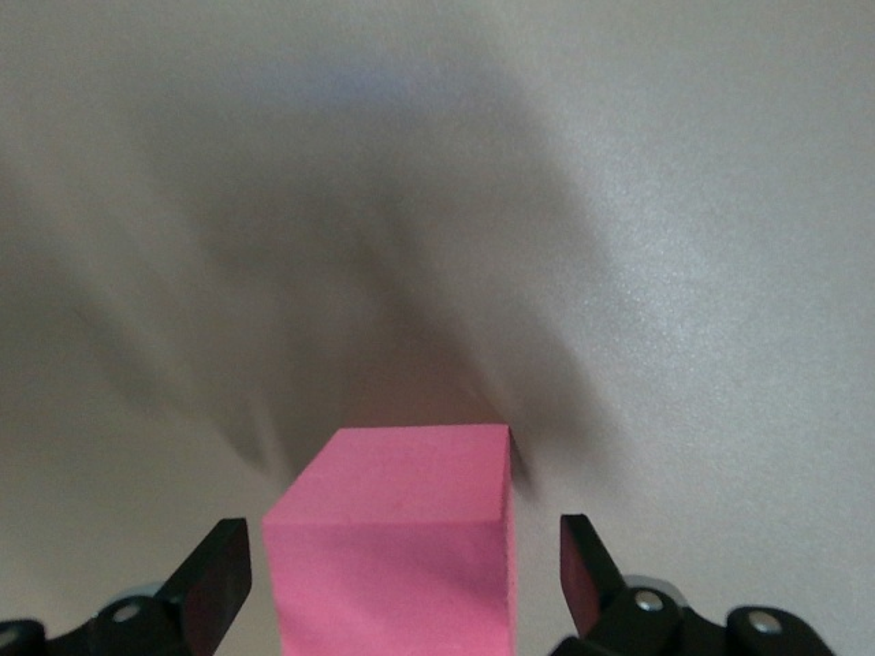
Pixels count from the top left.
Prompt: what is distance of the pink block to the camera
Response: About 11.7 centimetres

